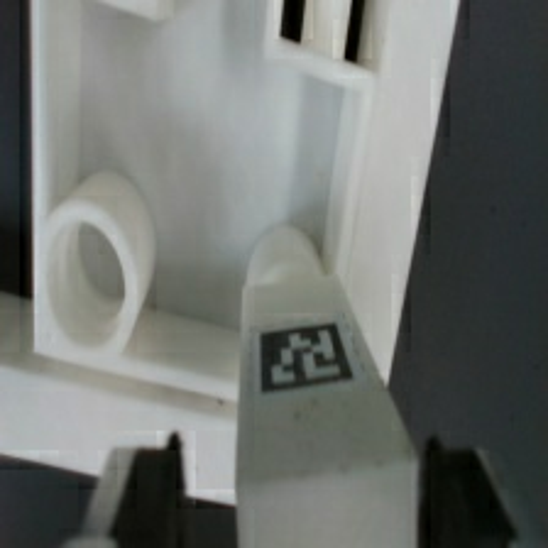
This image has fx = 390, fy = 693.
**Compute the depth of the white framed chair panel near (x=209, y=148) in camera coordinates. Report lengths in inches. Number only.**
5.9

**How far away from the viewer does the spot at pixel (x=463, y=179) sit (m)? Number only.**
0.160

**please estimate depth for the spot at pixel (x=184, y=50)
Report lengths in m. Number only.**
0.144

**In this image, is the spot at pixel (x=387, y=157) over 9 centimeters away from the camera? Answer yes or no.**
yes

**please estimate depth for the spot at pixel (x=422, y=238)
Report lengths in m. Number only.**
0.163

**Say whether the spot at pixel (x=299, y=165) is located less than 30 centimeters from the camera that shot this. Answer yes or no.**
yes

